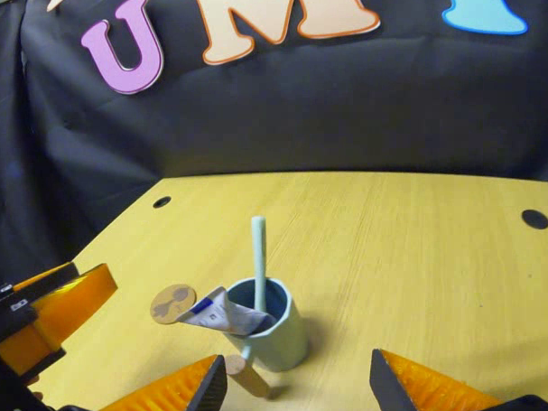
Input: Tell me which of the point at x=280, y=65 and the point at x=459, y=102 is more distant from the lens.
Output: The point at x=280, y=65 sits farther back.
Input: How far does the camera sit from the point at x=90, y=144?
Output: 71.5cm, roughly.
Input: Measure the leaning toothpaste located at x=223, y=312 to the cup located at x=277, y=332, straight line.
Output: It comes to 6.6cm.
